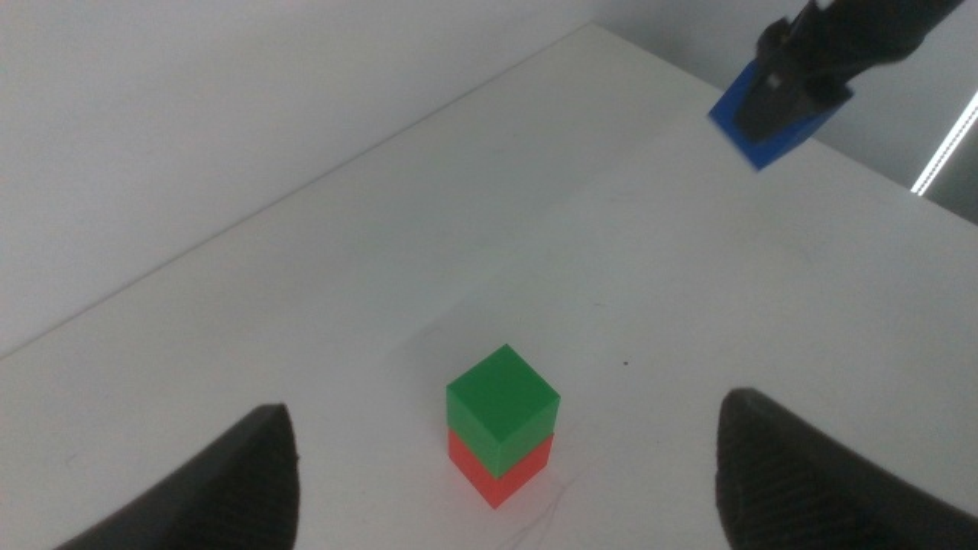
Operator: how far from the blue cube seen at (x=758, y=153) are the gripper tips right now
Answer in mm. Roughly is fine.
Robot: about 322 millimeters
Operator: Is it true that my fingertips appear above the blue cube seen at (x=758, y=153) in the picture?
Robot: no
